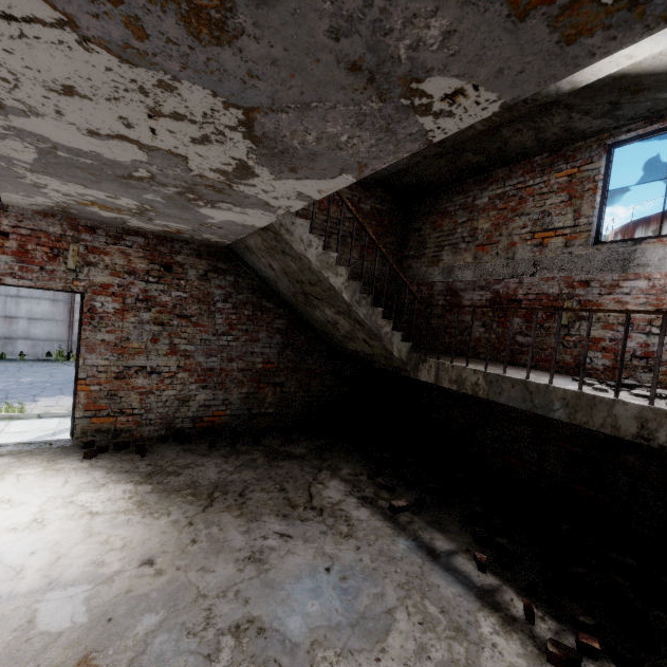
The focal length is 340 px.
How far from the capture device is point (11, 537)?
2.97 meters

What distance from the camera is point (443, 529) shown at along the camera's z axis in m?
3.83

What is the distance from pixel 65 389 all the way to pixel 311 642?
1288 cm

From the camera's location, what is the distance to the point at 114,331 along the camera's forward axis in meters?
4.99

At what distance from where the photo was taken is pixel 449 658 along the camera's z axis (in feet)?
7.64

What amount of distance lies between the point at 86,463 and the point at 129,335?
1.81m

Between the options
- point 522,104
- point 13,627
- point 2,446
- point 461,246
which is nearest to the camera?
point 13,627

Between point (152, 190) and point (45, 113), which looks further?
point (152, 190)

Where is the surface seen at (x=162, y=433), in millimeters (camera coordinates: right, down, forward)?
(-2771, 1622, 5466)

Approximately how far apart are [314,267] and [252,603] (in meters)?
3.20

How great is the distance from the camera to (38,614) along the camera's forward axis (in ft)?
7.56

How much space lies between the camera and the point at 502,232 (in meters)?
5.72

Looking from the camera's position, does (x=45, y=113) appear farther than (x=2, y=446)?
No

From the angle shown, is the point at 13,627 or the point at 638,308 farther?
the point at 638,308

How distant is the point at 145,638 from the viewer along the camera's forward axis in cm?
222

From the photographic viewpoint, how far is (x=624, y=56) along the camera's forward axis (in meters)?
3.20

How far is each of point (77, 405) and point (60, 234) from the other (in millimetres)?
2390

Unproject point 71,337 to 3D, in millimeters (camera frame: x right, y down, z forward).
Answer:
(-12765, 196, 16447)

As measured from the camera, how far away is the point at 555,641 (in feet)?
8.03

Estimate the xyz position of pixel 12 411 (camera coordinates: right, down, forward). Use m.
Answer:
(-8.59, 2.09, 9.02)

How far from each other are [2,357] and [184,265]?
1560 cm

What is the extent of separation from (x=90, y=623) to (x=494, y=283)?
247 inches

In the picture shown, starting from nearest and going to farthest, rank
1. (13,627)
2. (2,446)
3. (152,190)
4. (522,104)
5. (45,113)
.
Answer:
(45,113), (13,627), (152,190), (522,104), (2,446)
